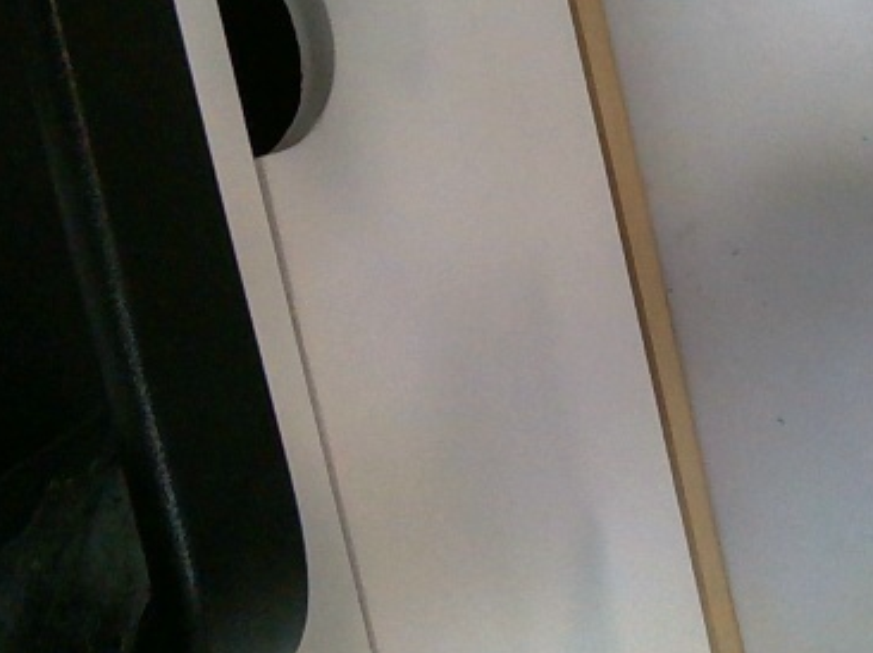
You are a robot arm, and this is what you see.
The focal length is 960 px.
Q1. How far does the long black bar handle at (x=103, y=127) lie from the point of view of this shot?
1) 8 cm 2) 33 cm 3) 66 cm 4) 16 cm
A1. 1) 8 cm

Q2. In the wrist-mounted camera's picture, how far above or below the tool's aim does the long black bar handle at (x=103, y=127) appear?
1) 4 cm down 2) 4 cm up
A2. 2) 4 cm up

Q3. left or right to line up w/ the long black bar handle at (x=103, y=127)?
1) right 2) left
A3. 2) left

